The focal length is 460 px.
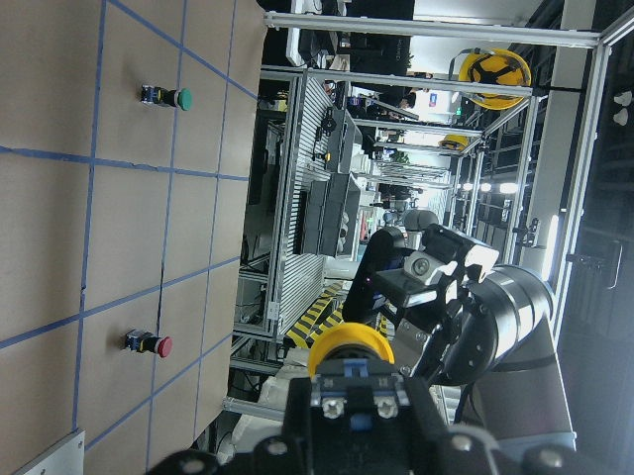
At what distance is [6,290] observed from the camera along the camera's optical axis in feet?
1.862

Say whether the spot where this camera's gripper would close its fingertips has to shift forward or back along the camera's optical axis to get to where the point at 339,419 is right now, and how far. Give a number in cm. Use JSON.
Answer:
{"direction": "back", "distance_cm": 3.4}

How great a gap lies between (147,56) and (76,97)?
0.193 m

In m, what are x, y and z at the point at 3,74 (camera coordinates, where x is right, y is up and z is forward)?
(-0.362, 0.185, 0.518)

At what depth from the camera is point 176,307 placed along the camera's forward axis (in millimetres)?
1034

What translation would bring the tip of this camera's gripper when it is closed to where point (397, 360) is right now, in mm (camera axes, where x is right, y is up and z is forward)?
(31, -11, 95)

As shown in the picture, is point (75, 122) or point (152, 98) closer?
point (75, 122)

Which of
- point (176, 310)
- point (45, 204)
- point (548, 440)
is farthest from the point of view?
point (176, 310)

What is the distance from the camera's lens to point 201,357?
3.983 feet

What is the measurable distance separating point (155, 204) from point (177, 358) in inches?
15.85

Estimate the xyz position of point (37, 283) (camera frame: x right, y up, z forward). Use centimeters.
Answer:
(-38.3, -6.3, 61.5)

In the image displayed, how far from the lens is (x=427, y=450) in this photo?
116 millimetres

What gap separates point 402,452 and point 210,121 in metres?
1.032

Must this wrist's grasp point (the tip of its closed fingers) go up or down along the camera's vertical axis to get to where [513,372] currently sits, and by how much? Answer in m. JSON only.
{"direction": "down", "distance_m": 0.056}

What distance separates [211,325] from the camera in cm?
125.3

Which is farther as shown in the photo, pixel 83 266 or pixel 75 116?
pixel 83 266

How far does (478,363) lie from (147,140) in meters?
0.723

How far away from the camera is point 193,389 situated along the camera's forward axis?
3.905 feet

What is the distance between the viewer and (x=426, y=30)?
1.182 meters

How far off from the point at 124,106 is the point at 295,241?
126.0cm

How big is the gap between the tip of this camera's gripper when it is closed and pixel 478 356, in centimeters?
15.1

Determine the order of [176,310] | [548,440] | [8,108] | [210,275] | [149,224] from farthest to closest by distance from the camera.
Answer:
[210,275] > [176,310] > [149,224] > [8,108] > [548,440]

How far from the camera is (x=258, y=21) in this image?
4.134ft

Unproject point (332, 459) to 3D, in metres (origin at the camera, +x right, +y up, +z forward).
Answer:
(0.003, -0.060, 0.123)

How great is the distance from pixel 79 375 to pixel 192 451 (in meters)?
0.738

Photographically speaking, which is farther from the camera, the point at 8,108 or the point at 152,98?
the point at 152,98

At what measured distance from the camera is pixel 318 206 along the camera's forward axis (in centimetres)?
205.2
